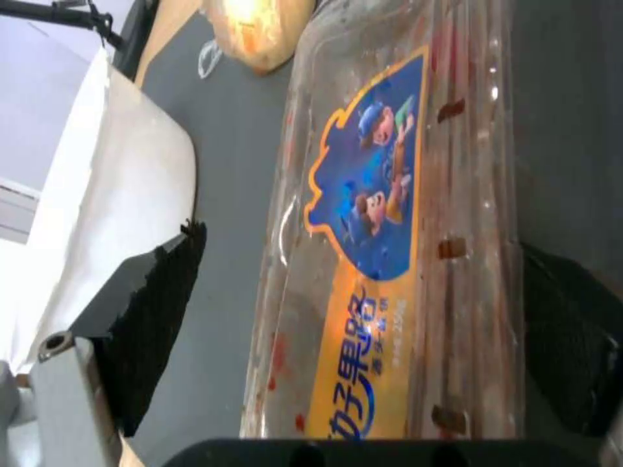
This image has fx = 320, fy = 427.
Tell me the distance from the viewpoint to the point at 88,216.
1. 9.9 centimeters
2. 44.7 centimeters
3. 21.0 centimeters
3. 21.0 centimeters
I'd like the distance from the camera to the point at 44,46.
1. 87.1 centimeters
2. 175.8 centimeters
1. 87.1 centimeters
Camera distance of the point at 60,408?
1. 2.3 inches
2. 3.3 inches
1. 2.3 inches
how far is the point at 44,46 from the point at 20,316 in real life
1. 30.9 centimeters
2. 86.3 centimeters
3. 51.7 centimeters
2. 86.3 centimeters
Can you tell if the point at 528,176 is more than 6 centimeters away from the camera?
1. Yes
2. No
1. Yes
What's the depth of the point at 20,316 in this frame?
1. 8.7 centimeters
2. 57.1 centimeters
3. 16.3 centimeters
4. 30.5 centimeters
4. 30.5 centimeters
